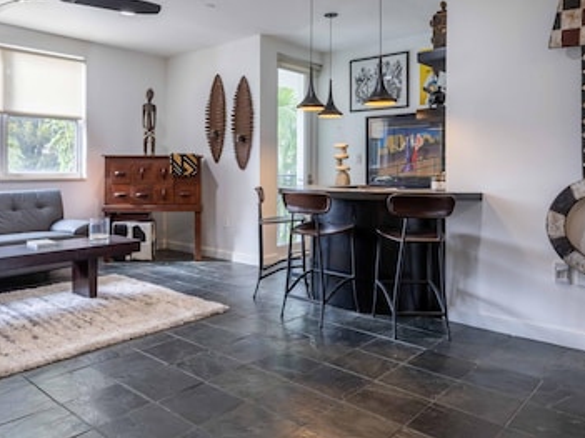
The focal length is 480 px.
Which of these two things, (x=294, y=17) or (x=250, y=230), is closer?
(x=294, y=17)

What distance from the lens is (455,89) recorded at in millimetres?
3593

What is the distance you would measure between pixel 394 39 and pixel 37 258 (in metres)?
4.47

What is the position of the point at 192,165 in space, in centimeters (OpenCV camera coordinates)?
(-122, -66, 569)

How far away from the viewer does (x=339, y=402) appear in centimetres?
246

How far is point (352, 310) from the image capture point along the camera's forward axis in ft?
12.9

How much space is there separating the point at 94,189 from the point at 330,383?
169 inches

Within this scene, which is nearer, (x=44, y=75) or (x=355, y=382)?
(x=355, y=382)

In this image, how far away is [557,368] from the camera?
2967 mm

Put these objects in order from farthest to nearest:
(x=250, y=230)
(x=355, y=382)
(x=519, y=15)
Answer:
(x=250, y=230) > (x=519, y=15) > (x=355, y=382)

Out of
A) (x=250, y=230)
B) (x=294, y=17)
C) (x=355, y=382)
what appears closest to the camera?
(x=355, y=382)

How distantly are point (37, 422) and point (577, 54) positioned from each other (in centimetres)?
363

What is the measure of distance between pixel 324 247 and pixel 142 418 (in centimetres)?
220

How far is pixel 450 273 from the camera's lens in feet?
12.3

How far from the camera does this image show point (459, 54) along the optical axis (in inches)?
139

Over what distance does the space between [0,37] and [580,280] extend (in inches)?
220

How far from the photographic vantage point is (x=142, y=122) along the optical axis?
6.18 m

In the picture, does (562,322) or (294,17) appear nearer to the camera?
(562,322)

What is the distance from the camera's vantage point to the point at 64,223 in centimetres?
478

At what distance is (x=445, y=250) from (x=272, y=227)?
2594 mm

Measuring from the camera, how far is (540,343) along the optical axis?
3354 mm

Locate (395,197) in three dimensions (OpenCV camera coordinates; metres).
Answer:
(0.66, -0.16, 3.22)

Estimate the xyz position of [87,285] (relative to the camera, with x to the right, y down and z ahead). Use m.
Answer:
(-1.73, 0.55, 3.98)
